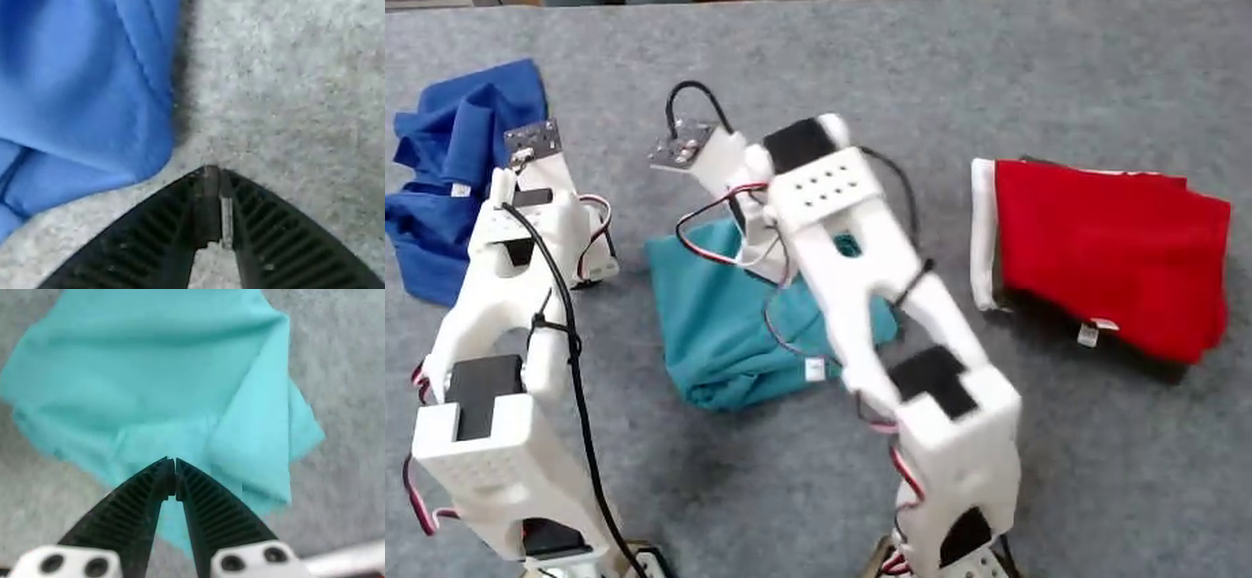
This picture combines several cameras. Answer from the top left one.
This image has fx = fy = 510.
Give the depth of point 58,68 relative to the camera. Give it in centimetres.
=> I'd say 9.2 centimetres.
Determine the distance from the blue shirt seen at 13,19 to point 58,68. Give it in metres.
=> ~0.011 metres
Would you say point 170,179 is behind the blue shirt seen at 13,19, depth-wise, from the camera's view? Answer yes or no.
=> yes
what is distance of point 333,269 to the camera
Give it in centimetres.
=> I'd estimate 9.1 centimetres.
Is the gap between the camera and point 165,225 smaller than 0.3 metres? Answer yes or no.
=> yes
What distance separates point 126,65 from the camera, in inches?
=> It's 3.9 inches away.
